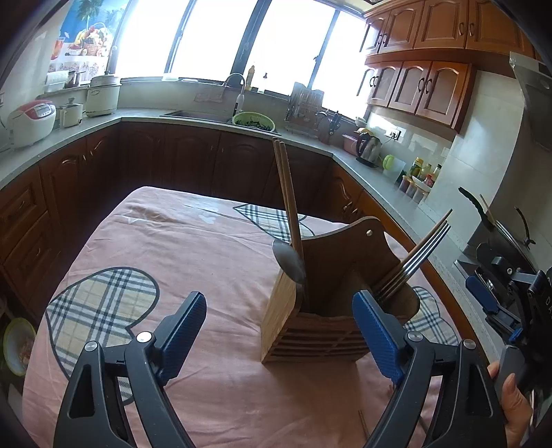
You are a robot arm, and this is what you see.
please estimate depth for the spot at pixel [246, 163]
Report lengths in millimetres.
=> 1300
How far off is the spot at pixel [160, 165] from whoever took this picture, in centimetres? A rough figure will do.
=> 122
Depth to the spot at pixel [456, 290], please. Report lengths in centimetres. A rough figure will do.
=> 45
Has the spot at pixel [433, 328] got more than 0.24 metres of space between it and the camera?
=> Yes
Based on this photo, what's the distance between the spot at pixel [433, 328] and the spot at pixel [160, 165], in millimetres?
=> 1552
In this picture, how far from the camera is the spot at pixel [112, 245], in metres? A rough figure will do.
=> 0.29
